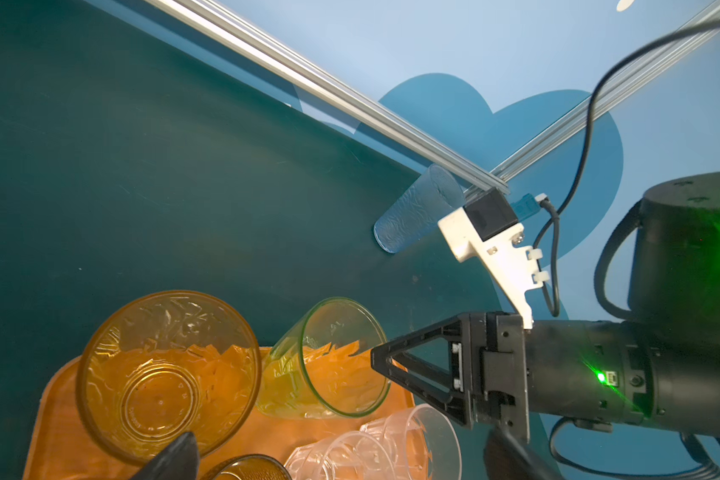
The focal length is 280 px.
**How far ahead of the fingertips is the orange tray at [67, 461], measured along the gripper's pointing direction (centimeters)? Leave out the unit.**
6.8

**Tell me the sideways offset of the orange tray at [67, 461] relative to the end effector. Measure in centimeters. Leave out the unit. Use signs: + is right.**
-19.3

